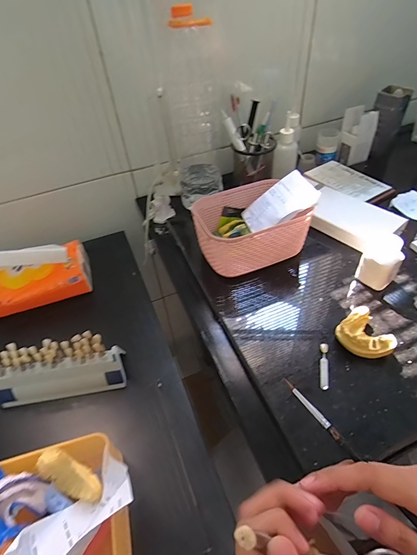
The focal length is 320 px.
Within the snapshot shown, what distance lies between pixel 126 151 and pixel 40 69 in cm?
18.7

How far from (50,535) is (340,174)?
737 millimetres

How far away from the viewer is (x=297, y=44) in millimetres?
696

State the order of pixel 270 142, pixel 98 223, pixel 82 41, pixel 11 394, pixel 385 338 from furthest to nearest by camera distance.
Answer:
pixel 98 223 → pixel 270 142 → pixel 82 41 → pixel 11 394 → pixel 385 338

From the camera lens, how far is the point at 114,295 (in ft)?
1.943

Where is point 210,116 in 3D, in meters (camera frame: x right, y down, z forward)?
(0.003, -0.286, 0.571)

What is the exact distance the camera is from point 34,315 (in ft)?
1.824

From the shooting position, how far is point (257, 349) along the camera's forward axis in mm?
409

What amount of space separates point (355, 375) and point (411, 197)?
16.04 inches

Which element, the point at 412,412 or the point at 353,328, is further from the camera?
the point at 353,328

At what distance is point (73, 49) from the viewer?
20.46 inches

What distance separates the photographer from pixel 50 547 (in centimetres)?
29.7

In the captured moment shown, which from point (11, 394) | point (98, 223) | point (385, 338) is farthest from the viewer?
point (98, 223)

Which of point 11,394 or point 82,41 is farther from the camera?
point 82,41

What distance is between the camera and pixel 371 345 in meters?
0.380

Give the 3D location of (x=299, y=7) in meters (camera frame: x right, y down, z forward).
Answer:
(0.184, -0.546, 0.652)

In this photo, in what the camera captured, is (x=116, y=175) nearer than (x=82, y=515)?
No

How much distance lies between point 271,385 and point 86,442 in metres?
0.214

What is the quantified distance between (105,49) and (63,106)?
0.124 meters

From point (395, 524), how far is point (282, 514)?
81 millimetres

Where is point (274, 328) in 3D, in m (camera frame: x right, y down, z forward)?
(0.088, 0.069, 0.432)

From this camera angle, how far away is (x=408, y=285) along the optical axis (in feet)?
1.530

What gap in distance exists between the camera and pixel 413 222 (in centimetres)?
56.5
